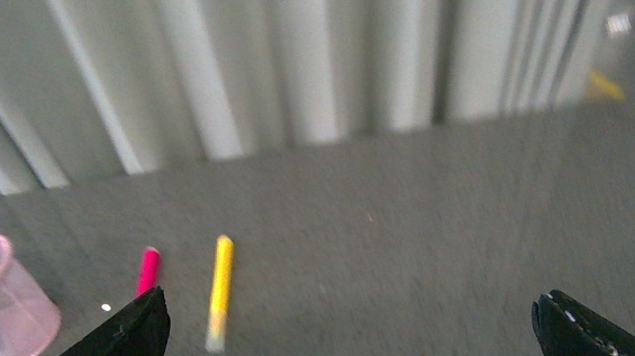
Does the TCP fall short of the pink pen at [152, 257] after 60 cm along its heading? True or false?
false

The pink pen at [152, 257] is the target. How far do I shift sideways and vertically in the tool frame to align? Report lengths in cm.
Shift 17.8 cm to the left and 22.5 cm down.

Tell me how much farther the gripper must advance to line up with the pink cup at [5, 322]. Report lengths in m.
About 0.192 m along the axis.

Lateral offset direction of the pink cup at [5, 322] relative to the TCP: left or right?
It's left for the pink cup at [5, 322].

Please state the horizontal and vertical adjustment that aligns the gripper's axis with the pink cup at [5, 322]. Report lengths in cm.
The sideways and vertical offset from the gripper's axis to the pink cup at [5, 322] is 26.1 cm to the left and 20.2 cm down.

